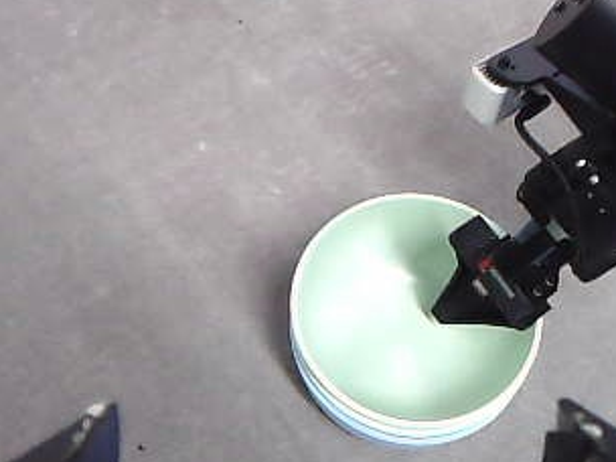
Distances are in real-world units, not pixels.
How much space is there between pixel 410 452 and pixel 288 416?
75 mm

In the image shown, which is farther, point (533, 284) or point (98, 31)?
point (98, 31)

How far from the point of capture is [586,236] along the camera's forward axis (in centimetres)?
45.9

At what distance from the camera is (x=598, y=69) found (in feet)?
1.311

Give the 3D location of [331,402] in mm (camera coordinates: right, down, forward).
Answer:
(13, 96, 512)

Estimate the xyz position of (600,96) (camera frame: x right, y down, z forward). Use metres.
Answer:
(0.131, -0.060, 0.409)

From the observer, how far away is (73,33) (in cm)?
70.6

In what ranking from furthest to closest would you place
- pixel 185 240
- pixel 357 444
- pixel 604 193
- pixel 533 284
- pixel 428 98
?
pixel 428 98 → pixel 185 240 → pixel 357 444 → pixel 533 284 → pixel 604 193

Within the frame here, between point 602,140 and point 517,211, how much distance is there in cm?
22.0

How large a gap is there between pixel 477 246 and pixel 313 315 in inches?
4.11

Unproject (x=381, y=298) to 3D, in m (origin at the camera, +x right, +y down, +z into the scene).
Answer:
(0.046, 0.043, 0.573)

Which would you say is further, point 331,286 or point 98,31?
point 98,31

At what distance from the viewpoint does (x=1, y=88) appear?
2.199ft

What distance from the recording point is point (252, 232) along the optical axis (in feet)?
2.034

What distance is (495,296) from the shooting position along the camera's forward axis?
51.9cm

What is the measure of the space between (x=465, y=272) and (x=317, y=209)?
0.434 feet

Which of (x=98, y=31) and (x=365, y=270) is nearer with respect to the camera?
(x=365, y=270)

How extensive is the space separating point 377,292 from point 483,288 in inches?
2.82

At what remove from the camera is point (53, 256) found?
0.598m

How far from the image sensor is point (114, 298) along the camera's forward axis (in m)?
0.584

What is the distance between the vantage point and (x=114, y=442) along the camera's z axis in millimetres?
133

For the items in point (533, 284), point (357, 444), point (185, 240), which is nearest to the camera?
point (533, 284)

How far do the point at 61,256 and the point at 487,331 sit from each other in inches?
10.81
